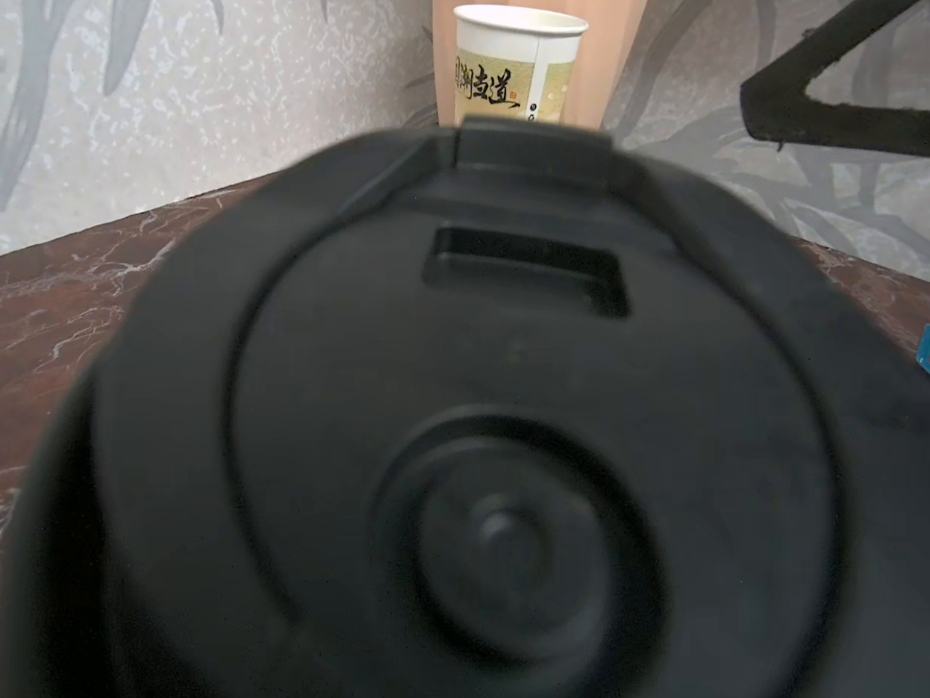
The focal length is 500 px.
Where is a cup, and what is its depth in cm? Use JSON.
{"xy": [515, 43], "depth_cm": 31.0}
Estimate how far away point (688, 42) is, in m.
0.568
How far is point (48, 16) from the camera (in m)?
0.371
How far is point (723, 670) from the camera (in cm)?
4.2
